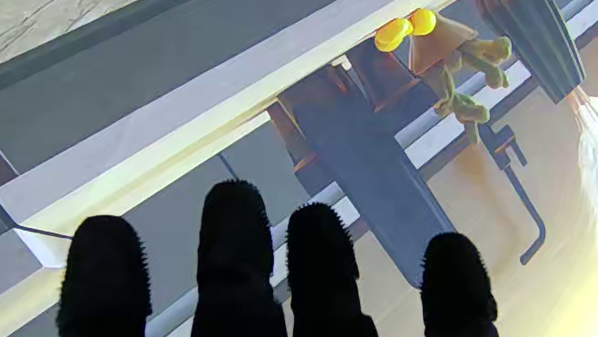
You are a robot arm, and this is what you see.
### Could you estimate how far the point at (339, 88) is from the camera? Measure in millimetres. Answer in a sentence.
I'd estimate 528 millimeters.

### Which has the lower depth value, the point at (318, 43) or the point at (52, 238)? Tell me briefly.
the point at (52, 238)

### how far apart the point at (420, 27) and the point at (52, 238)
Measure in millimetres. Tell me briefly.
Just about 440 millimeters.

